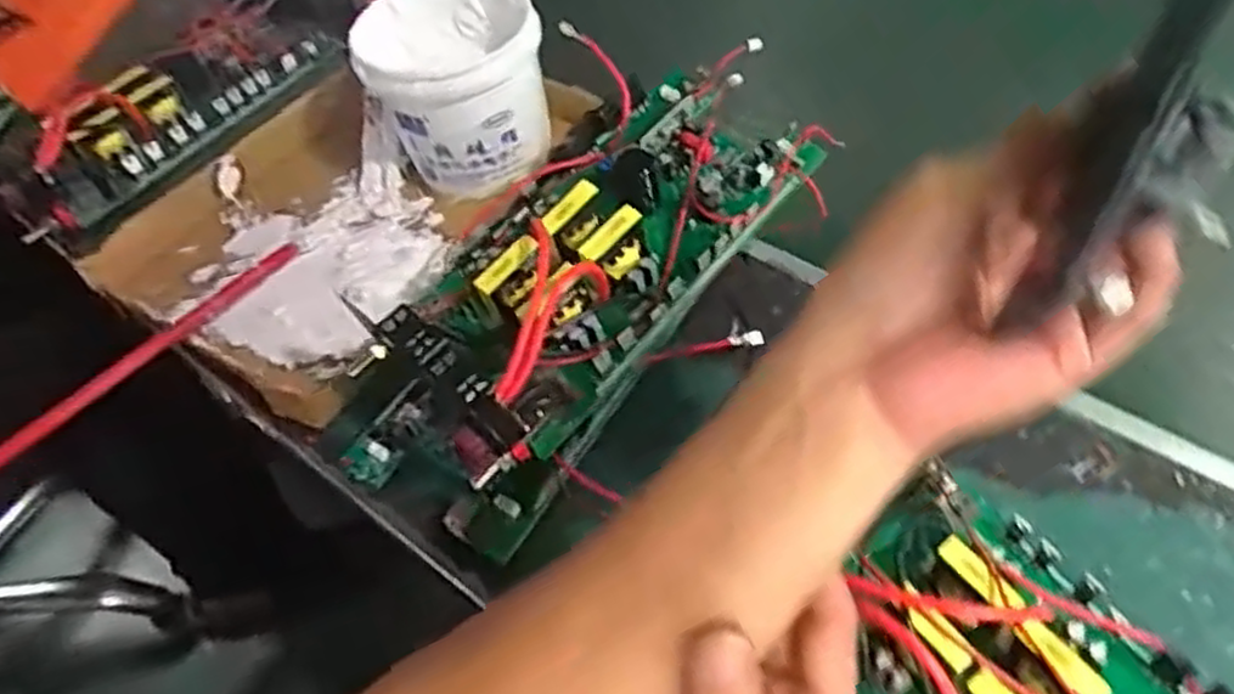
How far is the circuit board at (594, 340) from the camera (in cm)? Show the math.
Opposite edges: (705, 69), (367, 489)
Actual size ~ 31.8 cm
Apparent size = sqrt((705 - 367)**2 + (489 - 69)**2) = 539 px
Focal length ~ 840 px
Depth = focal length * actual size / apparent size = 840 * 31.8 / 539 = 49.6 cm
